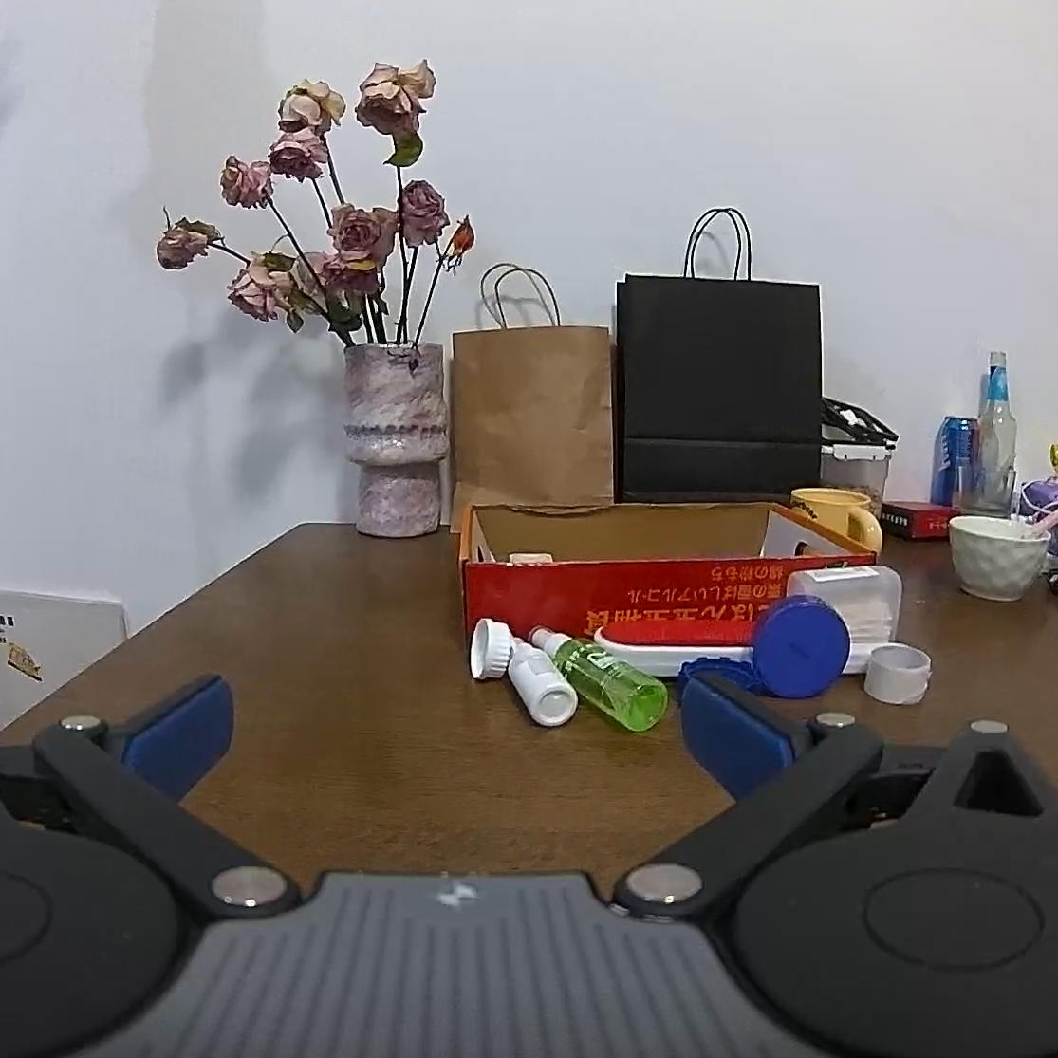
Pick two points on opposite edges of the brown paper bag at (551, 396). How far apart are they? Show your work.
Physical size ≈ 20.4 cm
Endpoints: (453, 396), (611, 396)
Apparent size = 611 - 453 = 158 px
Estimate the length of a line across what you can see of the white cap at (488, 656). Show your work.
Physical size ≈ 3.9 cm
Endpoints: (483, 679), (498, 621)
Apparent size = √((498 - 483)² + (679 - 621)²) = 60 px
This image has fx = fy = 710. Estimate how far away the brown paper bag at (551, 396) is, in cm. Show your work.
Depth = focal length × physical size / apparent size = 710 × 20.4 / 158 = 91.7 cm
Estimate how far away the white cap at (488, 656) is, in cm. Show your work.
Depth = focal length × physical size / apparent size = 710 × 3.9 / 60 = 46.1 cm
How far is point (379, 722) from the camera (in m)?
0.407
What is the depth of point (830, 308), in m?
0.864
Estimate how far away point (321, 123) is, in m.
0.698
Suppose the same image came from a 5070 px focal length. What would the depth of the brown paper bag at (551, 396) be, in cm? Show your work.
Depth = focal length × physical size / apparent size = 5070 × 20.4 / 158 = 654.6 cm
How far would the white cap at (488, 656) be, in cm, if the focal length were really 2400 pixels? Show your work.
Depth = focal length × physical size / apparent size = 2400 × 3.9 / 60 = 156.0 cm
